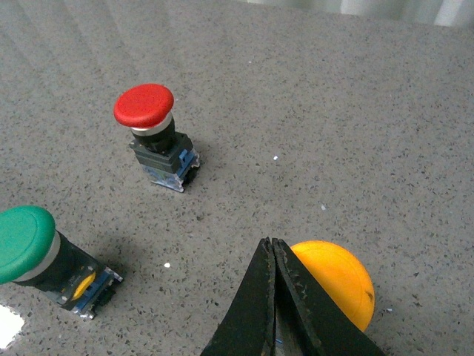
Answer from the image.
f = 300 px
**Question:** Would a block dropped immediately to the image-right of the red button located at x=145, y=104 crowd the space between the red button located at x=145, y=104 and the green button located at x=27, y=226?
(1) yes
(2) no
**Answer:** (2)

**Question:** If this image were mirrored left-to-right, would the yellow button located at x=344, y=278 then be to the left or right of the red button located at x=145, y=104?
(1) right
(2) left
**Answer:** (2)

**Question:** If the green button located at x=27, y=226 tows the yellow button located at x=344, y=278 behind it, which way is the pair heading in the image, right or left?
(1) left
(2) right
**Answer:** (1)

**Question:** If the arm drove the camera straight at either of the yellow button located at x=344, y=278 or the red button located at x=145, y=104 at the same speed, which would leave more time to stop before impact?
(1) the red button
(2) the yellow button
**Answer:** (1)

**Question:** Scrolling through this picture from its upper end, which of the green button located at x=27, y=226 or the red button located at x=145, y=104 do you come across first?
(1) the red button
(2) the green button
**Answer:** (1)

